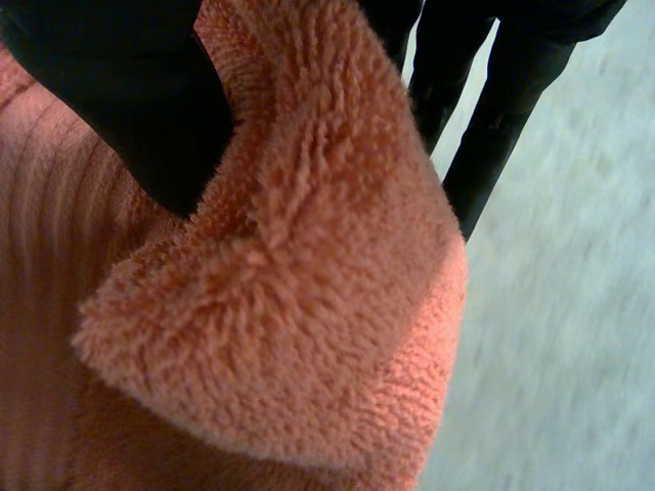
Point (629, 201): how much farther than point (473, 365), in centimetres? Round it.
Point (629, 201) is 9 cm farther back.
I'd like the distance from the camera to point (585, 451). (in centimetres) Round it.
I'd say 44 cm.
Let me know the depth of point (564, 434). (in centimetres) Round it.
Maybe 44 cm.
If you measured straight from point (653, 254) to point (585, 451) with a ruler, what would you get, in centimetres? Round it.
Estimated: 27 cm.
Camera-to-point (600, 344) range, in centimetres? Round it.
Close to 48 cm.
Could you check if point (653, 254) is closer to the camera than 30 cm?
no
Estimate the distance between the camera and point (500, 220). (in centimetres) Round it.
Estimated at 52 cm.
